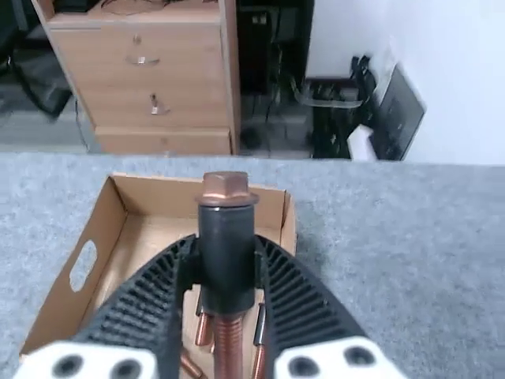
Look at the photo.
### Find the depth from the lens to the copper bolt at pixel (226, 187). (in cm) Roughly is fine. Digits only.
12

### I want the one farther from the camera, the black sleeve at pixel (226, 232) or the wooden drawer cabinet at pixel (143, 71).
wooden drawer cabinet

